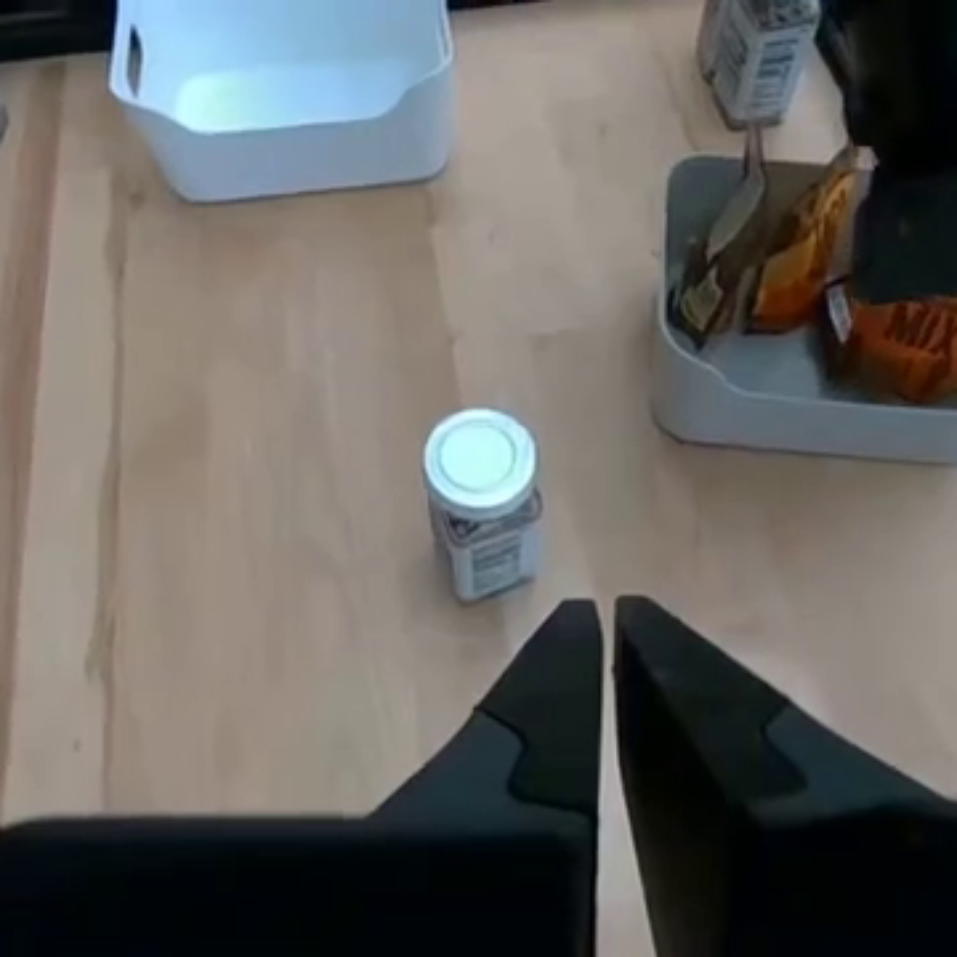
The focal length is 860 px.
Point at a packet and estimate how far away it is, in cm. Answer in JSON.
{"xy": [812, 224], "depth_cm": 40.9}
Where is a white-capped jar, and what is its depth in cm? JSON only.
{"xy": [479, 447], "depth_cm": 34.2}
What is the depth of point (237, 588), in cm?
42.7
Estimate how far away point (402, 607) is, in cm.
42.4
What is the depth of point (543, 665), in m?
0.083
